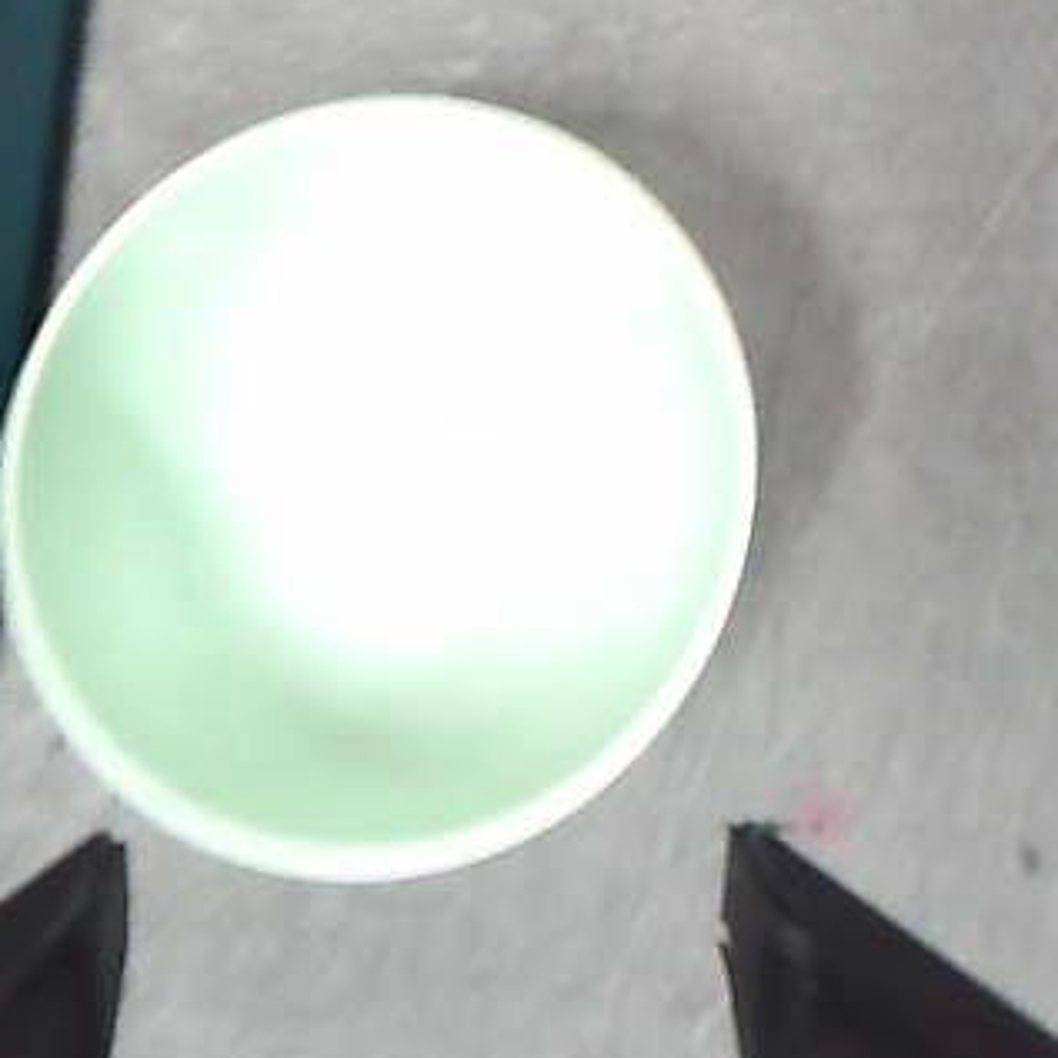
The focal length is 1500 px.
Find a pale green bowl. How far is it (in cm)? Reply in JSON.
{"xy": [378, 452], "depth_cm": 32.2}
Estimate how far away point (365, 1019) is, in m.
0.30
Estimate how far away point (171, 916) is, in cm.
31.3
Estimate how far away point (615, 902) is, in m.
0.29
